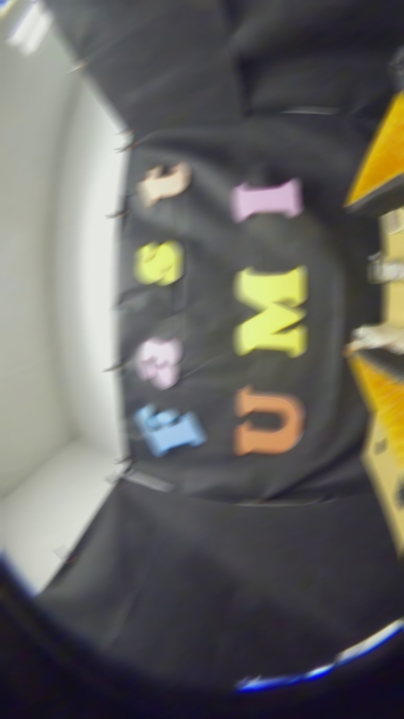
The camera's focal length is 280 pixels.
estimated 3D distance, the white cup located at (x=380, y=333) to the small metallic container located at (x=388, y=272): 19.6 centimeters
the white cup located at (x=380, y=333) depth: 60.4 centimeters
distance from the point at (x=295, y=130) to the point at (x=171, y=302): 98.3 centimeters
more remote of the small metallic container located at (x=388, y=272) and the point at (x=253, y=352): the point at (x=253, y=352)
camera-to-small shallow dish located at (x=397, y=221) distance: 54.4 centimeters
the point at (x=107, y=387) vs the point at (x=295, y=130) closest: the point at (x=295, y=130)
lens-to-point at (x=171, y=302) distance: 124.8 centimeters
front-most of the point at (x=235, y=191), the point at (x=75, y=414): the point at (x=235, y=191)
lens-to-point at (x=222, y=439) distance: 131.2 centimeters
